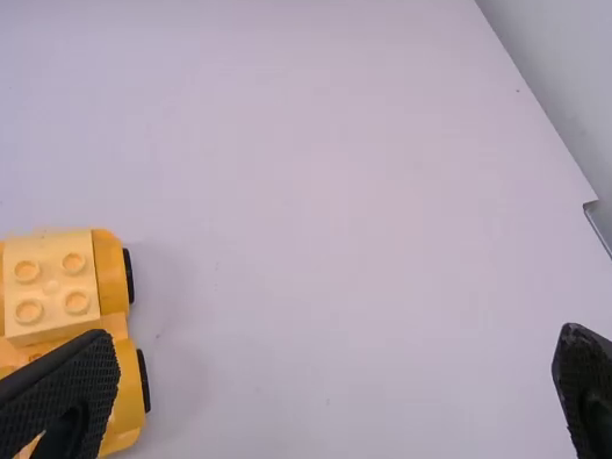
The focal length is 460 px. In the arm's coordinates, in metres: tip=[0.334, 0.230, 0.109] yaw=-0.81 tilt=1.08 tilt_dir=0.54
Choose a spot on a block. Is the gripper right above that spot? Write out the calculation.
Block: pixel (49, 279)
Spot straight below the gripper: (216, 423)
Offset right in the image ~ -0.078 m
Offset up in the image ~ 0.044 m
Image right, in the arm's axes = (cos(yaw), sin(yaw)) = (cos(-0.81), sin(-0.81)) = (0.689, -0.724)
Image up, in the arm's axes = (-sin(yaw), cos(yaw)) = (0.724, 0.689)
Move = offset right * image right + offset up * image up = -0.078 * (0.689, -0.724) + 0.044 * (0.724, 0.689) = (-0.022, 0.087) m
Target = tip + move = (0.334, 0.230) + (-0.022, 0.087) = (0.312, 0.317) m
Distance to move = sqrt((-0.022)**2 + 0.087**2) = 0.090 m
Lined up (within 0.02 m)? 0.090 >= 0.02, so no
